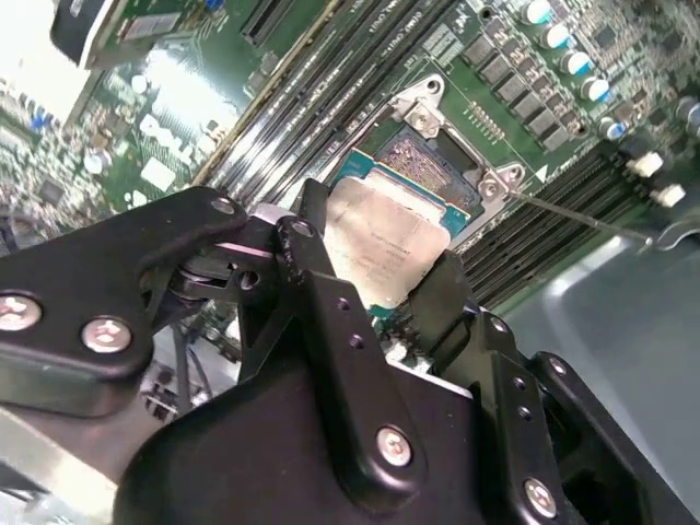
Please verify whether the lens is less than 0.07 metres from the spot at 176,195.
No
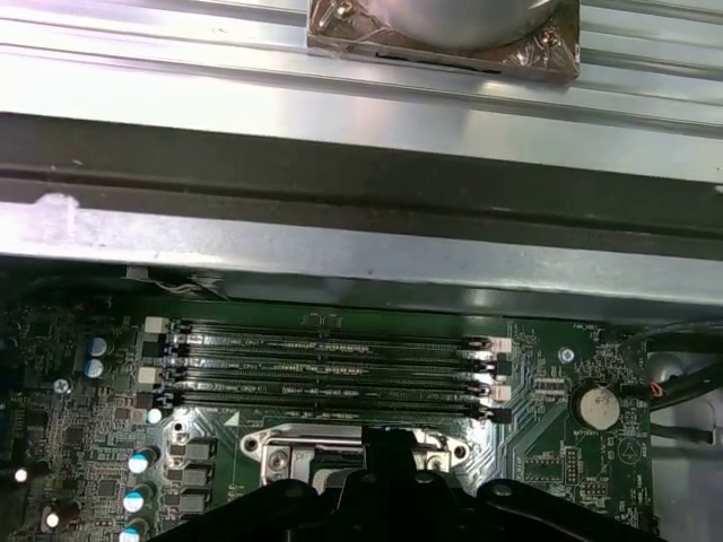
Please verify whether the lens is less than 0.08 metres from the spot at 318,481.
No
